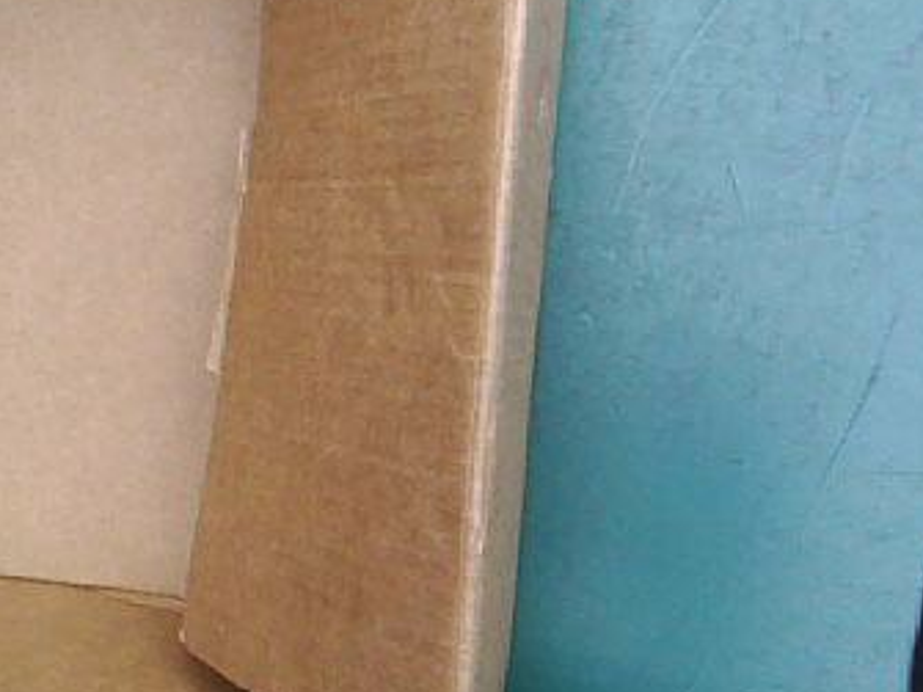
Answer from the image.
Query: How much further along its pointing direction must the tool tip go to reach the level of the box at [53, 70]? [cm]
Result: 24.7 centimetres ahead.
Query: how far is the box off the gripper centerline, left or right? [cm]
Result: Should be 9.9 centimetres left.
